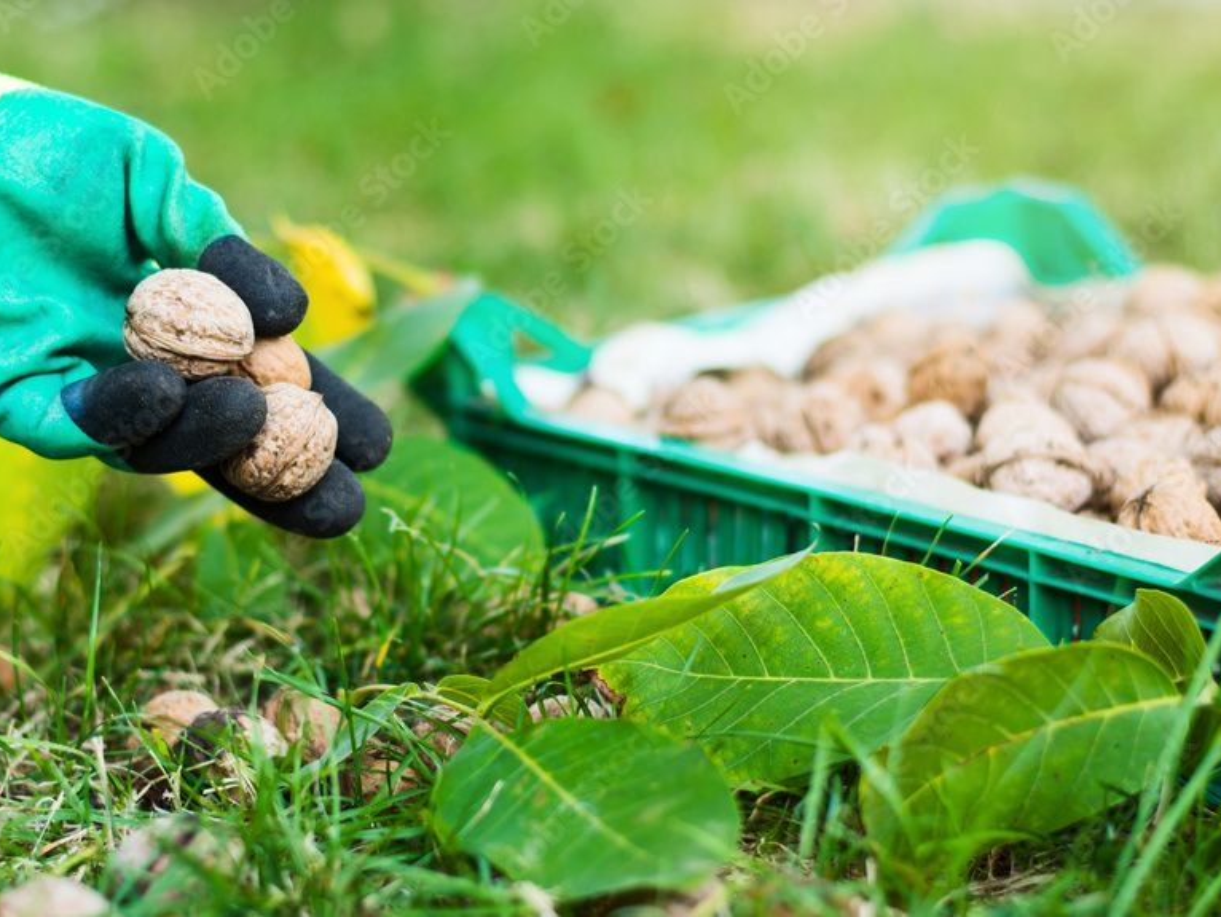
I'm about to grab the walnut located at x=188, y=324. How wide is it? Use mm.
Around 31 mm
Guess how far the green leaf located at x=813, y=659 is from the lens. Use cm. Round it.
Around 46 cm
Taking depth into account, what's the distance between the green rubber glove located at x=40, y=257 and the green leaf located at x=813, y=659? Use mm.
Around 281 mm
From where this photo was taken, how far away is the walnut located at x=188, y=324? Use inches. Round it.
Around 18 in
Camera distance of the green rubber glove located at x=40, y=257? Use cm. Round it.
Around 50 cm
